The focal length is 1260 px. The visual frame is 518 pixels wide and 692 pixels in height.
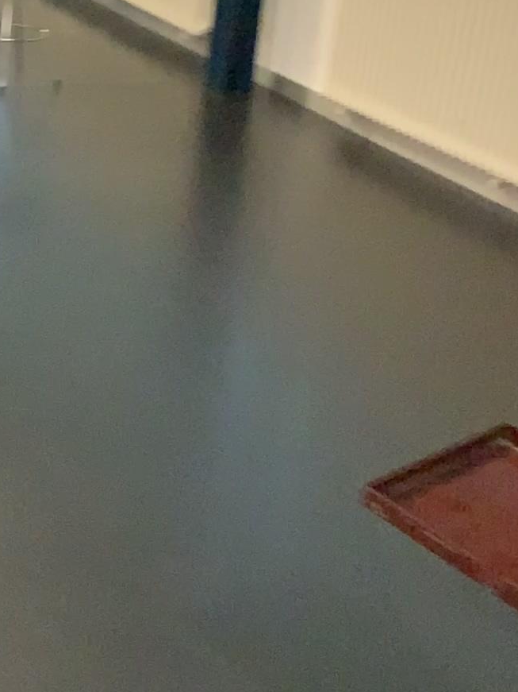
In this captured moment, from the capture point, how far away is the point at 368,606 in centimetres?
227

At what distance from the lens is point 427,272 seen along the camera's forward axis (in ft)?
12.5

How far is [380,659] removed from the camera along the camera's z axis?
7.01 feet

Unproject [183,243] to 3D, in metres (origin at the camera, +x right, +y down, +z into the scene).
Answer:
(-0.23, -0.31, 3.80)

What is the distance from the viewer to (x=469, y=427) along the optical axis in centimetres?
293

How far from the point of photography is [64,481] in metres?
2.51

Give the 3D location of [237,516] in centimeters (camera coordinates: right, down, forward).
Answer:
(-4, 33, 247)

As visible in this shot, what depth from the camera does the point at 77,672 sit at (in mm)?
1994

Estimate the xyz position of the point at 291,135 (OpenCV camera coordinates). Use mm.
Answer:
(120, -811, 4961)

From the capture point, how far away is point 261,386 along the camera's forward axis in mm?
2989

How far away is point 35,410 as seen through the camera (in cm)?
276

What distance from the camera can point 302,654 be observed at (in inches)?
83.4
